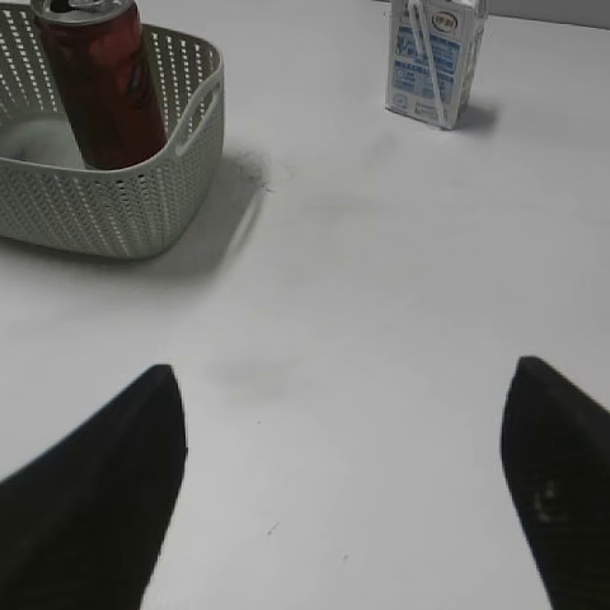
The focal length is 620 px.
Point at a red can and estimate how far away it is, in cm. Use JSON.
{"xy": [92, 38], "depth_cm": 32.4}
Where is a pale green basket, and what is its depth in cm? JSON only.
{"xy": [18, 183], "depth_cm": 33.6}
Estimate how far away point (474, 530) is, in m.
0.290
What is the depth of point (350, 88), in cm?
52.9
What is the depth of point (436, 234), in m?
0.415
